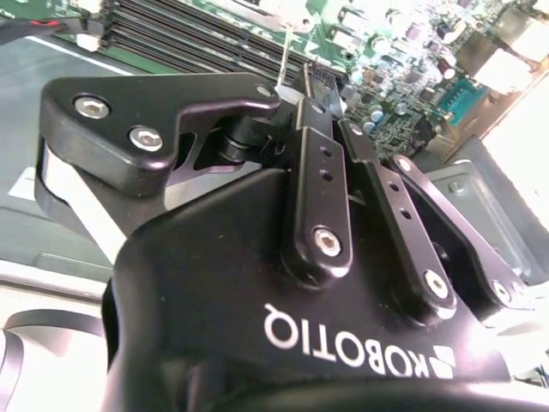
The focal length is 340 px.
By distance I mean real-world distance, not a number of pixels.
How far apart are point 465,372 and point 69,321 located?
0.975ft

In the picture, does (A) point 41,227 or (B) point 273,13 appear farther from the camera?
(B) point 273,13

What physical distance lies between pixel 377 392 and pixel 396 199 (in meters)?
0.050

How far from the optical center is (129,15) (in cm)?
18.4

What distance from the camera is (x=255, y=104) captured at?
0.100 m

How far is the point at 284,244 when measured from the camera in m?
0.064

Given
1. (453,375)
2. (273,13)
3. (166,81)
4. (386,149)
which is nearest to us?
(453,375)

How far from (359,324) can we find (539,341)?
123 mm

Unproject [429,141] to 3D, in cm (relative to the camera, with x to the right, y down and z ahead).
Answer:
(9.8, -4.0, 21.5)

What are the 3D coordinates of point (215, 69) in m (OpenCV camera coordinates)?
(-0.035, -0.082, 0.205)

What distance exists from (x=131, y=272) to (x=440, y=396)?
52 millimetres

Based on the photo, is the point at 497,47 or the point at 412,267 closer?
the point at 412,267

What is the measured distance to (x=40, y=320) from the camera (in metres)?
0.270

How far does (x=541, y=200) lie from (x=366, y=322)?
14.6 cm

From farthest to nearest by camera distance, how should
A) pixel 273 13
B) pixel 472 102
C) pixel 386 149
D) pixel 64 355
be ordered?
pixel 64 355 → pixel 386 149 → pixel 472 102 → pixel 273 13

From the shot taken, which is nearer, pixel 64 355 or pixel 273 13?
pixel 273 13

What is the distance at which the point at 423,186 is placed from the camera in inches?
4.16

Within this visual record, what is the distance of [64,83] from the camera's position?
0.230 ft

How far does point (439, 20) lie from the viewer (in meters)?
0.186

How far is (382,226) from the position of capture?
7.9 centimetres

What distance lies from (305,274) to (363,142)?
6.4cm

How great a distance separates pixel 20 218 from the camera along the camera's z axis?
119mm

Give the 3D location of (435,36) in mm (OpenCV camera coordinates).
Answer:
(92, -96, 192)
